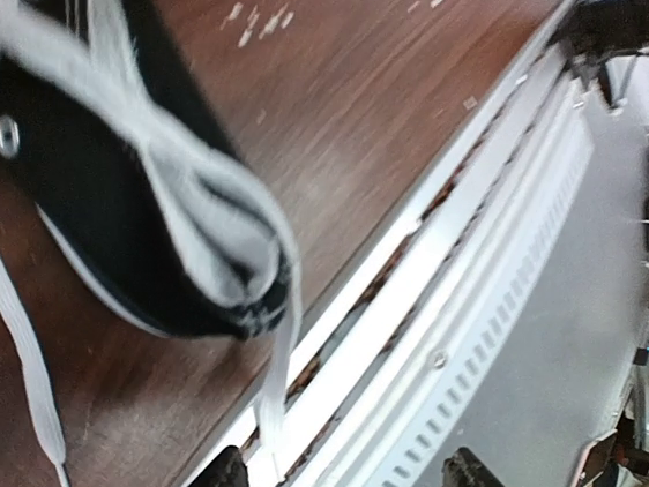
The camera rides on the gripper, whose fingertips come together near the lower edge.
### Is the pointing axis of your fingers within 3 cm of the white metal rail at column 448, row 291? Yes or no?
no

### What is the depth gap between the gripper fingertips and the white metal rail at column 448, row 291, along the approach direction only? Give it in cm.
12.7

